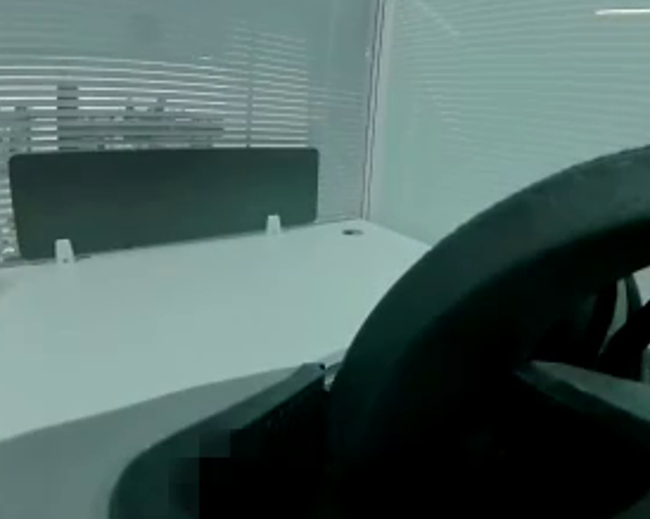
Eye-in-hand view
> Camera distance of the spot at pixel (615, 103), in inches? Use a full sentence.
From the lens, the spot at pixel (615, 103) is about 21.2 inches away.
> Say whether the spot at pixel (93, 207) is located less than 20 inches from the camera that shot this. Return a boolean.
false
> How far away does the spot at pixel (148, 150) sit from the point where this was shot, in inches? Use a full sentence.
The estimated depth of the spot at pixel (148, 150) from the camera is 34.1 inches.
